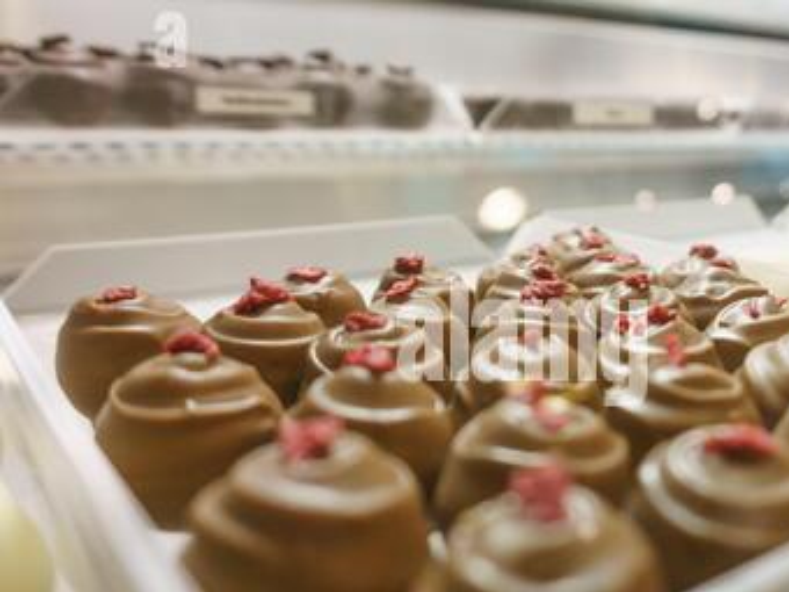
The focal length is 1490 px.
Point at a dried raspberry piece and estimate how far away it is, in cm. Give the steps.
Pixel: (741, 442)
Opposite edges: (704, 442), (778, 446)
Size in pixels = √((778 − 704)² + (446 − 442)²) = 74 px
Real size ≈ 1.0 cm
Depth = focal length × real size ÷ size in pixels = 1490 × 1.0 ÷ 74 = 20.1 cm
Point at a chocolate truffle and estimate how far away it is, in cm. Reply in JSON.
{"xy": [309, 553], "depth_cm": 19.2}
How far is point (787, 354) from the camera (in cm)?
25.8
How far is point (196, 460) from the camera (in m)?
0.230
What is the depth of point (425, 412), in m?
0.234
